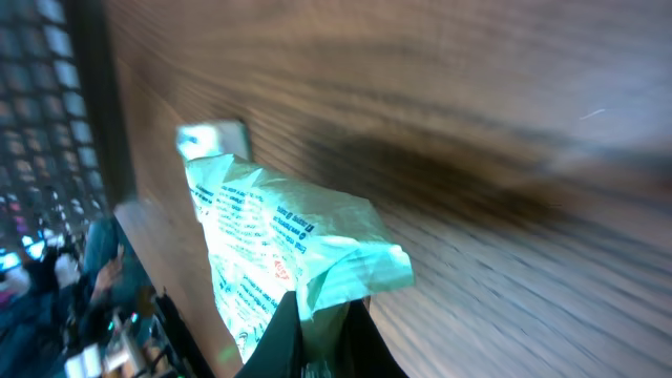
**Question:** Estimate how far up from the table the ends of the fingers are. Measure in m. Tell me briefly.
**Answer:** I'd estimate 0.063 metres.

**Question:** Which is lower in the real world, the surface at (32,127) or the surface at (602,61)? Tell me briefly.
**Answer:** It's the surface at (602,61).

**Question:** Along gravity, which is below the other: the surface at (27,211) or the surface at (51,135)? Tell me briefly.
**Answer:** It's the surface at (51,135).

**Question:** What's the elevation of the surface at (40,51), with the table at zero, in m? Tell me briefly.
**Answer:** Its height is 0.072 metres.

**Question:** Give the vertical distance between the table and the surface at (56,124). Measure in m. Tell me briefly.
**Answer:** It's 0.077 metres up.

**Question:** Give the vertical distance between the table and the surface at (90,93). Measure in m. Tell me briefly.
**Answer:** It's 0.034 metres up.

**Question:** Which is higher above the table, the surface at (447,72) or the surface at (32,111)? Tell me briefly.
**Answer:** The surface at (32,111) is higher.

